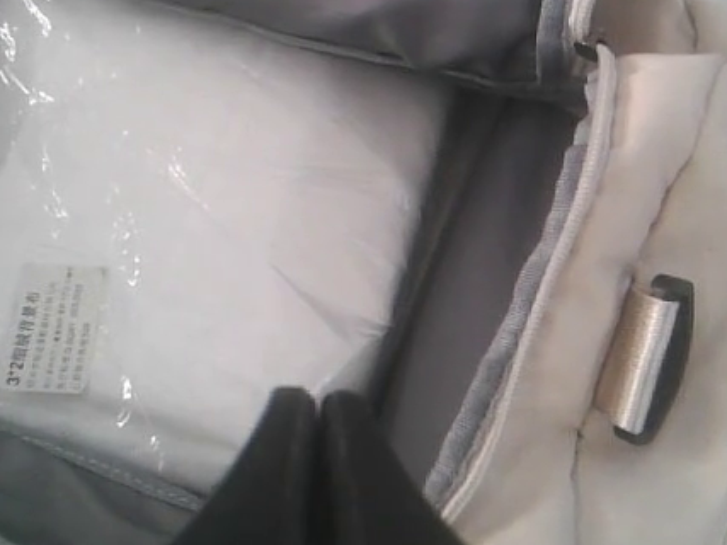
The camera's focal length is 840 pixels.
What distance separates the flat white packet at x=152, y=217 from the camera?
31.9 cm

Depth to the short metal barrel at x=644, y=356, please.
23.8 cm

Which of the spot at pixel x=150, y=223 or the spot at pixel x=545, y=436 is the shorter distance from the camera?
The spot at pixel x=545, y=436

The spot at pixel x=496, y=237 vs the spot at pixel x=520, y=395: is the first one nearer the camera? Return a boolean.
False

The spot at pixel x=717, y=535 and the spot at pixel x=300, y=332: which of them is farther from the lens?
The spot at pixel x=300, y=332

